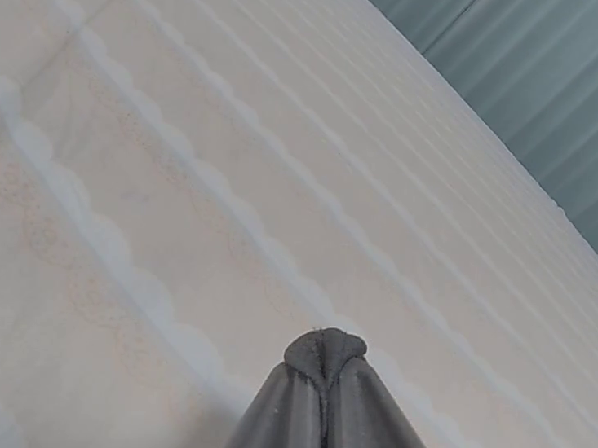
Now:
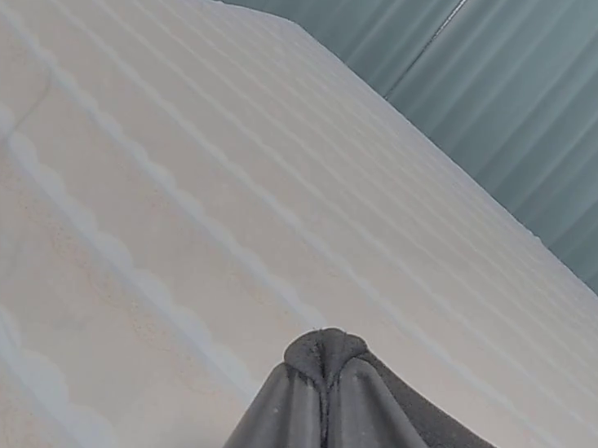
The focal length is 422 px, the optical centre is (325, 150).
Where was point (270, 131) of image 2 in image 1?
[318, 63]
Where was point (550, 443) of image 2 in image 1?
[563, 390]
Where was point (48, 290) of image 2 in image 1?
[116, 164]
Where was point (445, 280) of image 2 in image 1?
[474, 224]
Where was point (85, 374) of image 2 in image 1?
[147, 242]
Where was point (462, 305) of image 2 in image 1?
[490, 250]
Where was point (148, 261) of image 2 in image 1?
[208, 153]
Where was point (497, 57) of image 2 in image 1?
[538, 26]
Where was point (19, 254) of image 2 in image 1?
[90, 130]
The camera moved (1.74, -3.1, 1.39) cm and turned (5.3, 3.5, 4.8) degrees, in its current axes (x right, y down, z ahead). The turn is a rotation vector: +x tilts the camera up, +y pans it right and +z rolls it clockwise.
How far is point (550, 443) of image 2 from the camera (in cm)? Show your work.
Same point in image 1: (563, 390)
Lens distortion: too large to triangulate
Depth: about 31.0 cm
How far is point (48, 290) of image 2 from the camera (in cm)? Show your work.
Same point in image 1: (116, 164)
Lens distortion: too large to triangulate
Depth: about 16.5 cm
